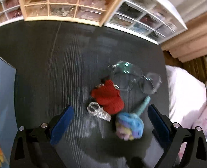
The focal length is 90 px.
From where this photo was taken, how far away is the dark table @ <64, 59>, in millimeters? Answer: 139
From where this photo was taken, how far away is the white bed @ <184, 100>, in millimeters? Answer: 336
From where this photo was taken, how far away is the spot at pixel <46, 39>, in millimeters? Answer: 129
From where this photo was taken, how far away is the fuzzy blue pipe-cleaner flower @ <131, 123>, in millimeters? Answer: 123
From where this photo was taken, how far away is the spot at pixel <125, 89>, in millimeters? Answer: 172
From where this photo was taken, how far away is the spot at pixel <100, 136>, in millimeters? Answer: 143
